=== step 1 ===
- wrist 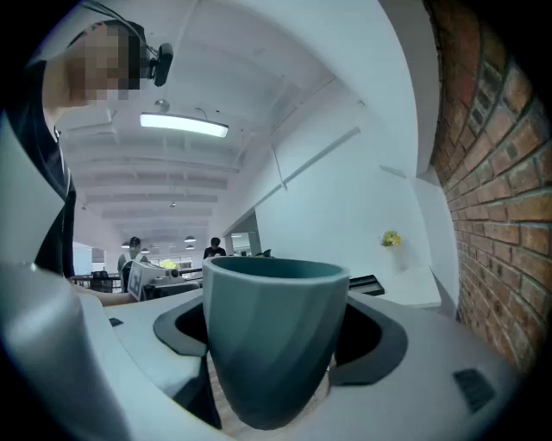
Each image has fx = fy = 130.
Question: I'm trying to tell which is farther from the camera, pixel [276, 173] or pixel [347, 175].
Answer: pixel [276, 173]

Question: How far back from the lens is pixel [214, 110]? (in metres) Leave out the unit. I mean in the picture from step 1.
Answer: 1.59

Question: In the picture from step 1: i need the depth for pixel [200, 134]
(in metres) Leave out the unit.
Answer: 2.08

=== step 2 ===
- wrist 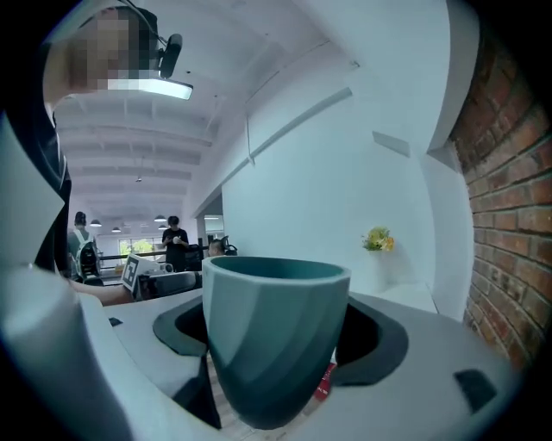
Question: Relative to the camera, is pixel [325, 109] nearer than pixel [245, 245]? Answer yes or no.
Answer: yes

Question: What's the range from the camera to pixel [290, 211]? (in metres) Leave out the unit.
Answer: 1.14

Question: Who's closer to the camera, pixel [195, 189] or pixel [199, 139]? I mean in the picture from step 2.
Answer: pixel [199, 139]

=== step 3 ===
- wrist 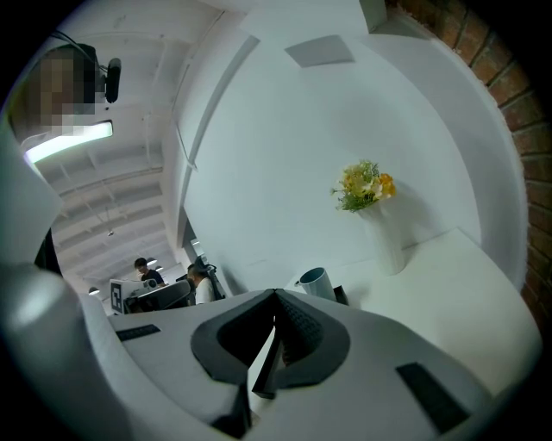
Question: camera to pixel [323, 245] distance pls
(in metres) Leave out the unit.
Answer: 0.60

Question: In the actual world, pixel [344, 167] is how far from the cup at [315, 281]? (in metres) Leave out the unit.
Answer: 0.41

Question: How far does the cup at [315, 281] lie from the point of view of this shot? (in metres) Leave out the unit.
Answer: 0.30

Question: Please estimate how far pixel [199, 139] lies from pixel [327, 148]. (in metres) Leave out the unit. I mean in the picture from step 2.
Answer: 2.79

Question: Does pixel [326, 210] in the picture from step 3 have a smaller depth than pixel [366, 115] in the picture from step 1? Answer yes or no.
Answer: yes

